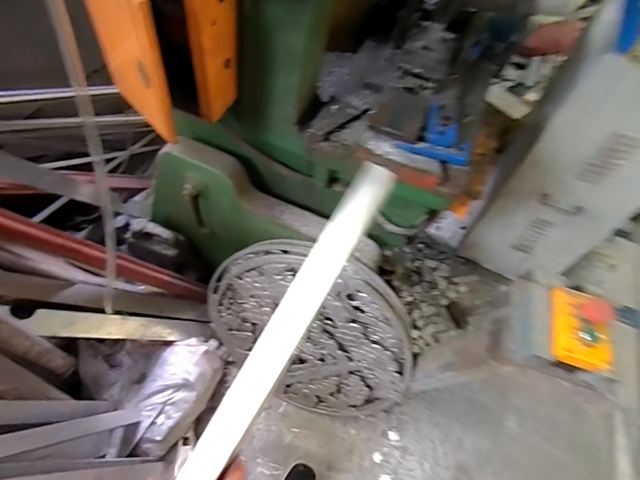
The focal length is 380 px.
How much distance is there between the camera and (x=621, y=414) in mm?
1345

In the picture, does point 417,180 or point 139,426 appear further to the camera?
point 139,426

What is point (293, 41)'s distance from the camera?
2.188 ft

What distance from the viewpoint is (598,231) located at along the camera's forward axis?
1229 millimetres

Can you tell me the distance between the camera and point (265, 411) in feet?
3.979

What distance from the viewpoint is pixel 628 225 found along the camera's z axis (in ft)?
5.735

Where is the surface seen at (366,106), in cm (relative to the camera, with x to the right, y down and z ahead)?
(9.7, -28.9, 83.5)

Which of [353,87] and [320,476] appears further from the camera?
[320,476]

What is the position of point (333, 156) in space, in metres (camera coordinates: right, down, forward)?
(0.026, -0.181, 0.831)

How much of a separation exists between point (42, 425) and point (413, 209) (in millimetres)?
955

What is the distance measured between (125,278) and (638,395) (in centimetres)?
173.6

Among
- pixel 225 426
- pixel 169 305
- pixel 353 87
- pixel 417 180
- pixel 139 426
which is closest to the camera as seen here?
pixel 225 426

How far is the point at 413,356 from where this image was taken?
3.391ft

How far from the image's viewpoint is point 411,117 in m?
0.812

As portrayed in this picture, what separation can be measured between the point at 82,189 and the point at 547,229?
1573mm

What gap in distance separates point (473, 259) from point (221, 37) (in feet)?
3.879

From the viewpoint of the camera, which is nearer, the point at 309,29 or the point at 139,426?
the point at 309,29

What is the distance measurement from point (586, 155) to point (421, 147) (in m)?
0.651

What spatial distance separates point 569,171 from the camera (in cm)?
116.9

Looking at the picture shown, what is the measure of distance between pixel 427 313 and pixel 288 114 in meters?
0.994

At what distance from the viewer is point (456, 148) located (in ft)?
2.491

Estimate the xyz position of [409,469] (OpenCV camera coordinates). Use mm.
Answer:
(267, 703, 1192)

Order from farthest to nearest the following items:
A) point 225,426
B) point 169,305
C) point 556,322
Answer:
point 169,305 → point 556,322 → point 225,426
